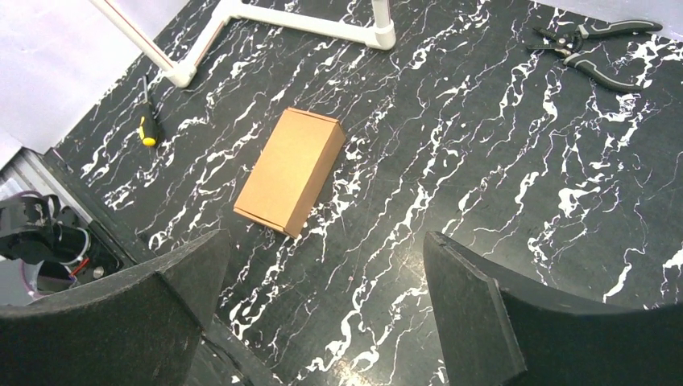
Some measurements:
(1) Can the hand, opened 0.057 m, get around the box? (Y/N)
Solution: N
